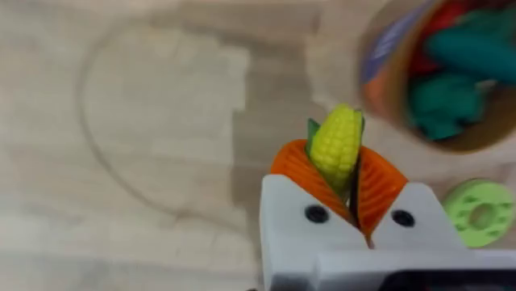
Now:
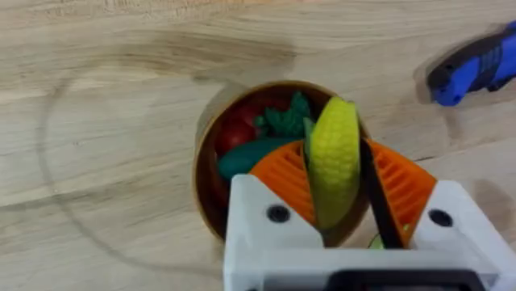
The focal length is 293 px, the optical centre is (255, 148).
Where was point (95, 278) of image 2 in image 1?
[231, 123]
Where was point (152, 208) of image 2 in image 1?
[296, 82]
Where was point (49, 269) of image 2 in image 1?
[200, 101]
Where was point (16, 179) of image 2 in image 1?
[204, 13]
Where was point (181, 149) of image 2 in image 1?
[338, 40]
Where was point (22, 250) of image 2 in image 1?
[186, 77]
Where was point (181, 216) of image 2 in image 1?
[315, 98]
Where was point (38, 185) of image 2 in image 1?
[218, 26]
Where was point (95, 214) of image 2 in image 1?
[251, 69]
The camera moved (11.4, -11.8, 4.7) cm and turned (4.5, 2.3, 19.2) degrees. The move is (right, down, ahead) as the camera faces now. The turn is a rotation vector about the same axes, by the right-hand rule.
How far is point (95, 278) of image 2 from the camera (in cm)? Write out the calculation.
Match in image 1: (231, 123)
Lens distortion: small
With the camera's turn undone = (231, 123) rotated by (-4.5, -2.3, -19.2) degrees = (216, 157)
Shift in x = 216 - 95 = 121 px
Pixels from centre = 216 - 255 = -39 px
Depth = (focal length * move right - pixels from centre * move ahead) / shift = (293 * 11.4 - (-39) * 4.7) / 121 = (3340.2 - (-183.3)) / 121 = 3523.5 / 121 = 29.1 cm
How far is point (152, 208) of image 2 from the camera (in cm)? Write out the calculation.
Match in image 1: (296, 82)
Lens distortion: small
With the camera's turn undone = (296, 82) rotated by (-4.5, -2.3, -19.2) degrees = (264, 98)
Shift in x = 264 - 152 = 112 px
Pixels from centre = 264 - 255 = 9 px
Depth = (focal length * move right - pixels from centre * move ahead) / shift = (293 * 11.4 - 9 * 4.7) / 112 = (3340.2 - 42.3) / 112 = 3297.9 / 112 = 29.4 cm
